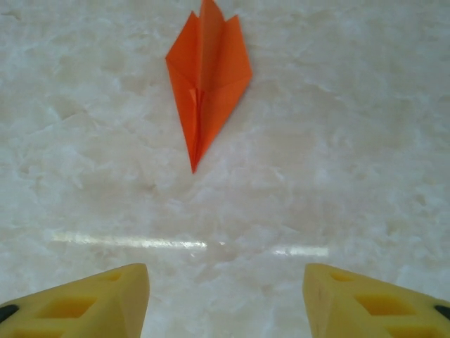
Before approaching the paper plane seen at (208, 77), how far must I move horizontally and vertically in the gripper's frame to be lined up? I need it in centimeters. It's 1.9 cm to the left and 3.2 cm up.
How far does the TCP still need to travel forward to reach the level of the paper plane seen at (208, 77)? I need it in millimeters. Something like 263 mm.
